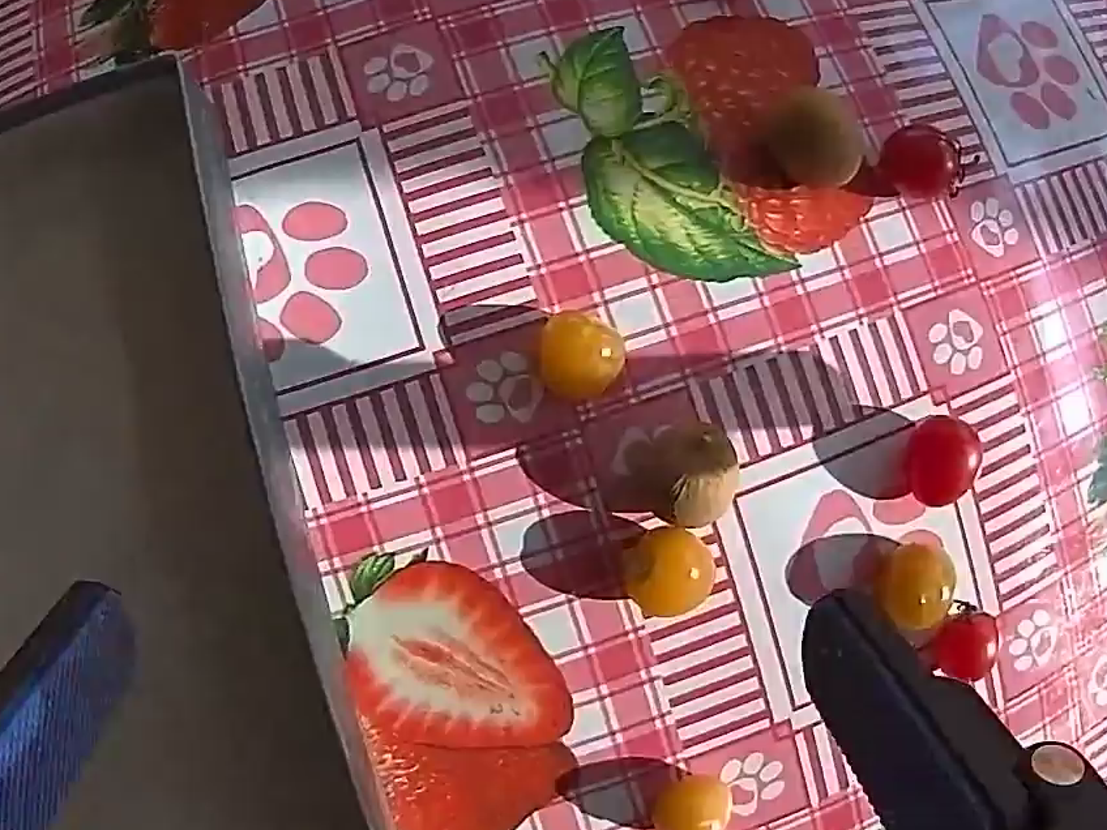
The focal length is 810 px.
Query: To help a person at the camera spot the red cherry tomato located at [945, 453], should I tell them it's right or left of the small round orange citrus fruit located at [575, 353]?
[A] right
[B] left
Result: A
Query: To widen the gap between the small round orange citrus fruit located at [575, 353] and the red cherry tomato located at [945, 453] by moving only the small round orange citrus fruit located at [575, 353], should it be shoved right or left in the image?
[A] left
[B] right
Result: A
